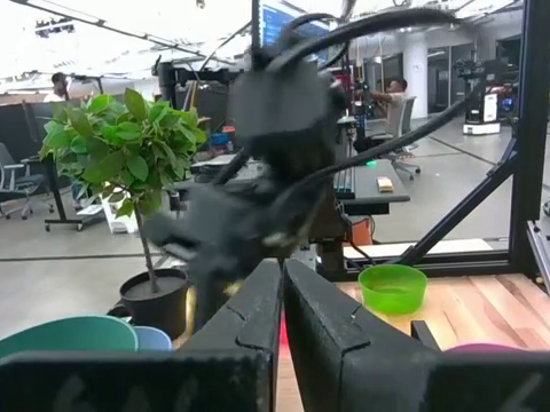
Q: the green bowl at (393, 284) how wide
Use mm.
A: 104
